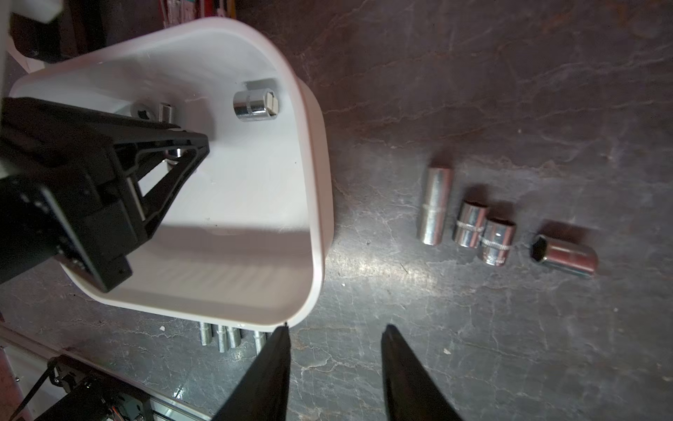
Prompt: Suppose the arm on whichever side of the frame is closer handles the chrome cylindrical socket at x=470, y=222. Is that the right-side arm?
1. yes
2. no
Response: 1

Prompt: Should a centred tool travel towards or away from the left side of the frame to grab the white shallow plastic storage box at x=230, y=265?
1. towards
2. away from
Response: 1

